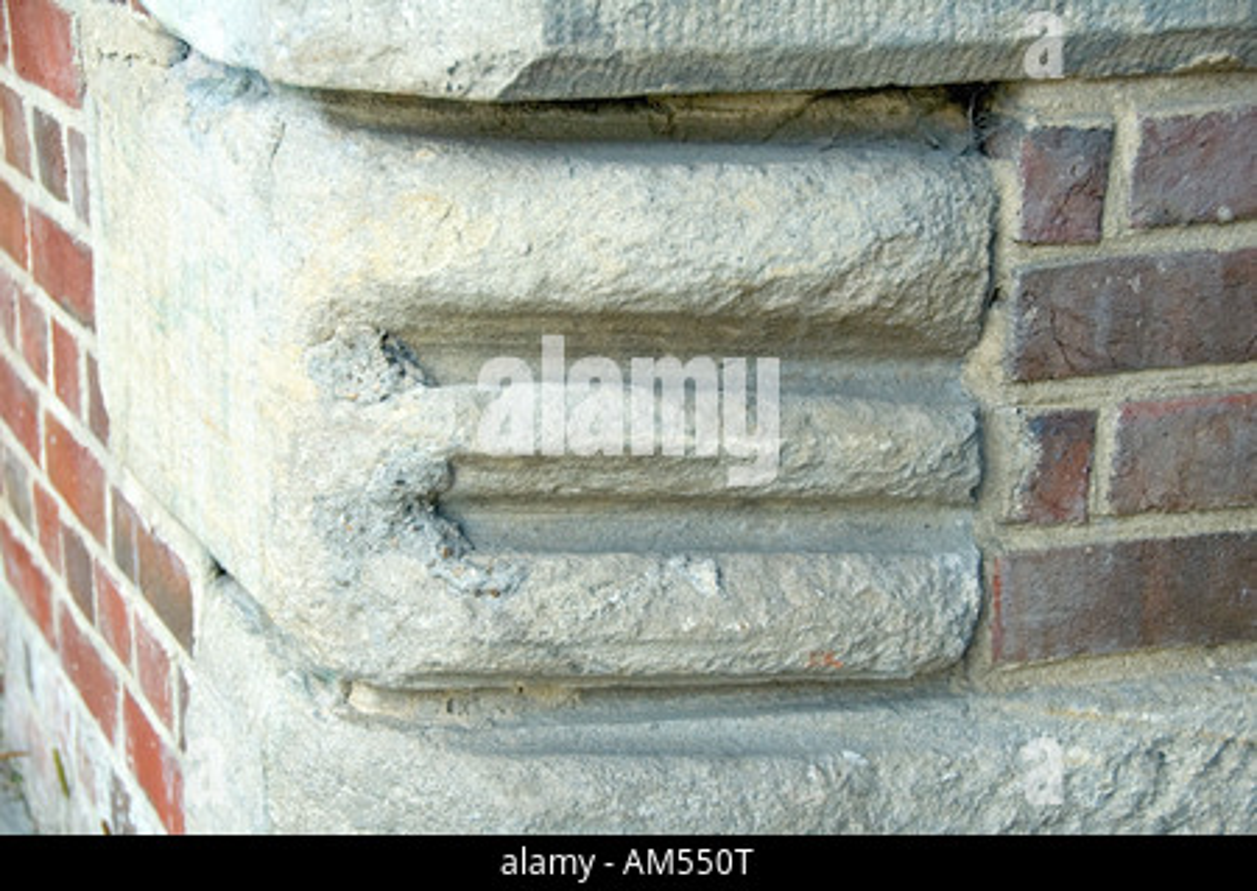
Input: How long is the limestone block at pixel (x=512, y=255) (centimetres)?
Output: 42.3 cm
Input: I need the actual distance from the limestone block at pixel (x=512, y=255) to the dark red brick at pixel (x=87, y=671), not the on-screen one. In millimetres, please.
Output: 690 mm
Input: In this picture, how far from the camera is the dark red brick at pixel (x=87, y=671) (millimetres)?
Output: 1739 mm
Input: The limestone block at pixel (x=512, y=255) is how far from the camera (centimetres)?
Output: 117.3 cm
